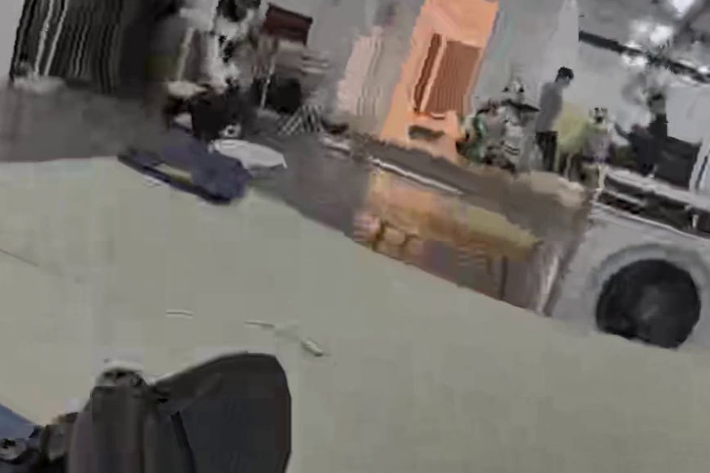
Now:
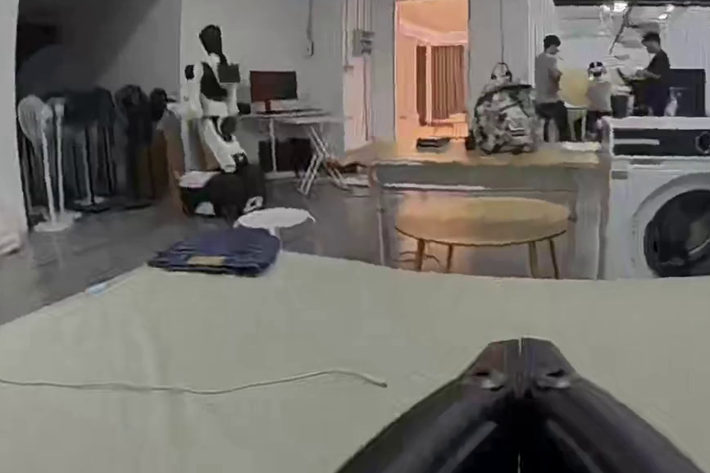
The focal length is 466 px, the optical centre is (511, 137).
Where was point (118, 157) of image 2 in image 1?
[116, 41]
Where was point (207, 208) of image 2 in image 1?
[185, 120]
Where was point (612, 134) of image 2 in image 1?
[602, 181]
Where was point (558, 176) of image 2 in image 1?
[538, 204]
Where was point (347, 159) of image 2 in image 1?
[335, 119]
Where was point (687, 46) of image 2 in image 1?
[689, 119]
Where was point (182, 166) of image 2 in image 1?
[175, 71]
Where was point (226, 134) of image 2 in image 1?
[227, 56]
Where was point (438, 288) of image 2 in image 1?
[390, 273]
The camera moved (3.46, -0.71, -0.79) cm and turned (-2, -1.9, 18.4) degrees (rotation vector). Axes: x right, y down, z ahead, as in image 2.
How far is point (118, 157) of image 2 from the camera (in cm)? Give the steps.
Same point in image 1: (116, 41)
Lens distortion: too large to triangulate
Depth ≈ 364.9 cm
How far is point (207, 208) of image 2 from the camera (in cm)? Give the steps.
Same point in image 1: (185, 120)
Lens distortion: too large to triangulate
Depth ≈ 316.6 cm
